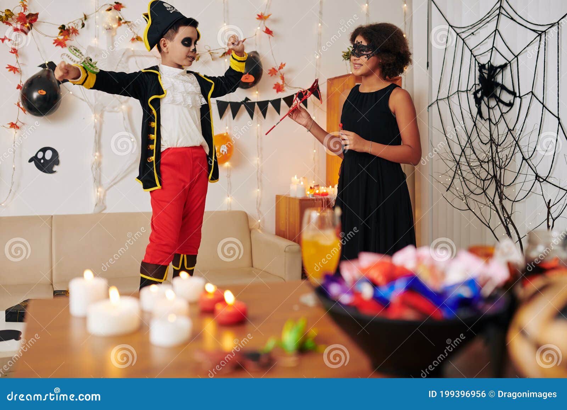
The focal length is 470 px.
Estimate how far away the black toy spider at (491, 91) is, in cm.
226.6
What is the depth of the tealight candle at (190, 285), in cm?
87.7
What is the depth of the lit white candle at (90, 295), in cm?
81.4
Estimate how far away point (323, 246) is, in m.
0.774
